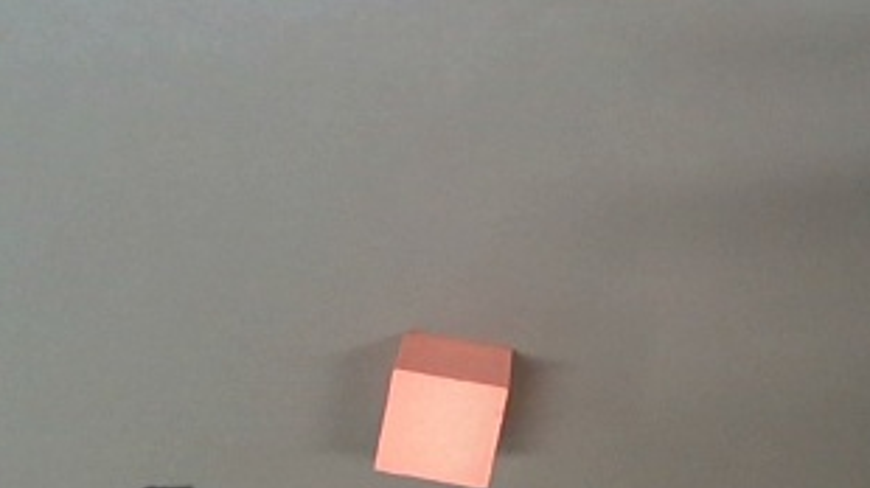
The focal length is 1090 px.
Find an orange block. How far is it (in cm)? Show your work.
Position in the image: (447, 391)
Edge pixels: (432, 478), (457, 340)
Apparent size = √((457 - 432)² + (478 - 340)²) = 140 px
Real size ≈ 7.7 cm
Depth = focal length × real size / apparent size = 1090 × 7.7 / 140 = 60.0 cm
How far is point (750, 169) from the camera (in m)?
0.624
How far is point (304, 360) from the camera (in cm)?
63.3
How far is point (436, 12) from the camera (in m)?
0.600
